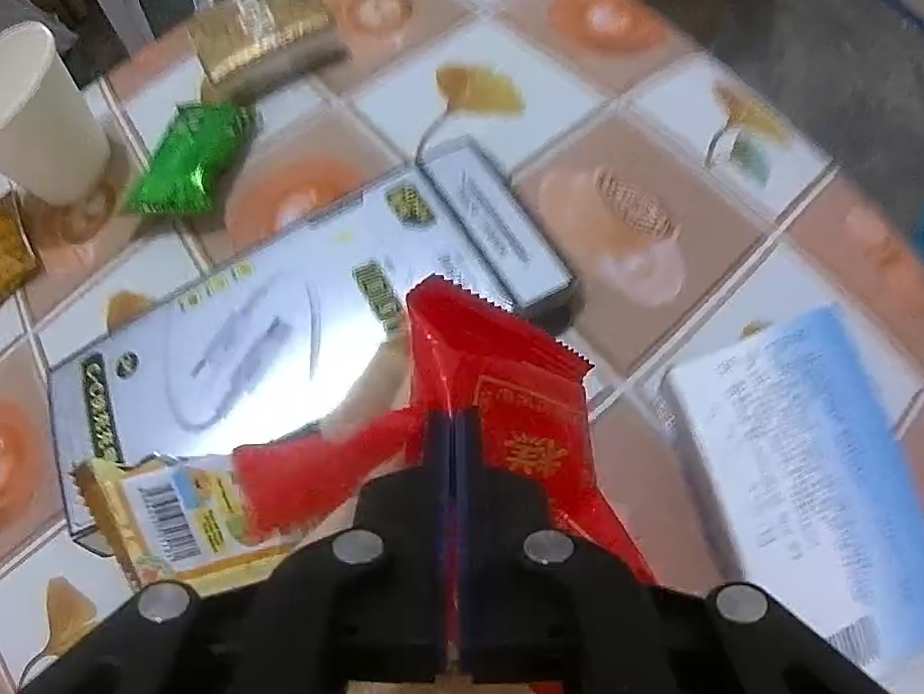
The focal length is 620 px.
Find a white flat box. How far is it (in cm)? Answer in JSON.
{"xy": [261, 340], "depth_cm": 21.1}
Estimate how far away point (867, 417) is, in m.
0.171
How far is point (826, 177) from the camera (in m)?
0.263
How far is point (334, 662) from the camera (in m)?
0.059
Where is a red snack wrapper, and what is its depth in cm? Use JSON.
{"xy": [492, 371], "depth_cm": 13.5}
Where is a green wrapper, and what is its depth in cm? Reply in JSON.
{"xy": [190, 159], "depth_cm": 26.2}
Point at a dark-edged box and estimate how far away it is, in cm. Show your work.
Position in the image: (502, 230)
Edge pixels: (440, 143), (568, 325)
Span in pixels = sqrt((568 - 440)**2 + (325 - 143)**2) = 223 px
Actual span ~ 9.0 cm
Distance from the camera = focal length * actual span / span in pixels = 620 * 9.0 / 223 = 25.0 cm
